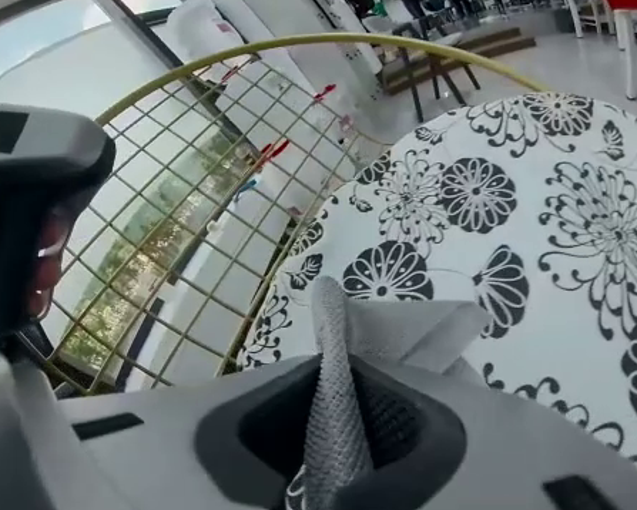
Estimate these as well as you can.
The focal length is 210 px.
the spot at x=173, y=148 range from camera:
1134mm
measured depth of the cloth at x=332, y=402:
79mm
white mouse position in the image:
White mouse not visible
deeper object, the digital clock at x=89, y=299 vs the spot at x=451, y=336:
Not visible
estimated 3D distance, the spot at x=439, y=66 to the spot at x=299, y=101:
808mm
